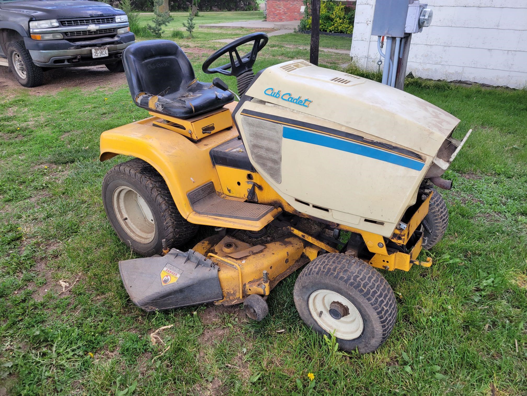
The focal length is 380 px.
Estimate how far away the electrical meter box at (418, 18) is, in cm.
312.5
